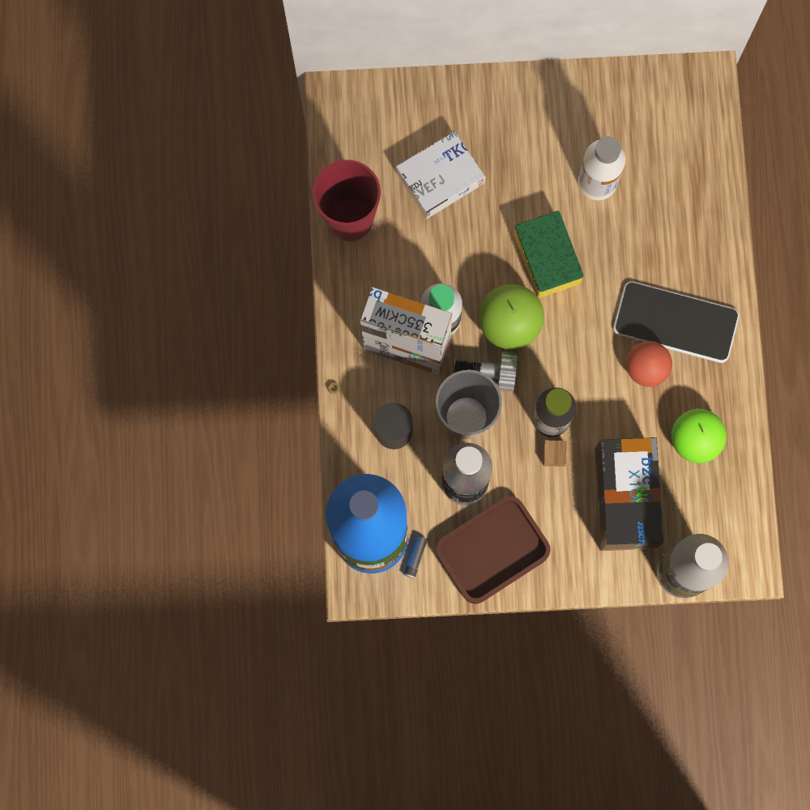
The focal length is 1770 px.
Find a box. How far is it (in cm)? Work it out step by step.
Position in the image: (406, 330)
Edge pixels: (361, 316), (449, 345)
Apparent size = √((449 - 361)² + (345 - 316)²) = 93 px
Physical size ≈ 11.3 cm
Depth = focal length · physical size / apparent size = 1770 · 11.3 / 93 = 215.1 cm
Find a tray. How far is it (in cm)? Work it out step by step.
Position in the image: (492, 550)
Edge pixels: (450, 577), (535, 522)
Apparent size = √((535 - 450)² + (577 - 522)²) = 101 px
Physical size ≈ 12.3 cm
Depth = focal length · physical size / apparent size = 1770 · 12.3 / 101 = 215.6 cm
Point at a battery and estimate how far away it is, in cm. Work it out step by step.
Position in the image: (415, 556)
Edge pixels: (409, 577), (422, 536)
Apparent size = √((422 - 409)² + (577 - 536)²) = 43 px
Physical size ≈ 5.2 cm
Depth = focal length · physical size / apparent size = 1770 · 5.2 / 43 = 214.0 cm
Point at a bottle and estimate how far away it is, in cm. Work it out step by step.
Position in the image: (466, 473)
Edge pixels: (443, 468), (489, 479)
Apparent size = √((489 - 443)² + (479 - 468)²) = 47 px
Physical size ≈ 5.4 cm
Depth = focal length · physical size / apparent size = 1770 · 5.4 / 47 = 203.4 cm
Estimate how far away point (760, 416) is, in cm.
217.0
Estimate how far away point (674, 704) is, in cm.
270.7
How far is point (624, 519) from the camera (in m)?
2.075
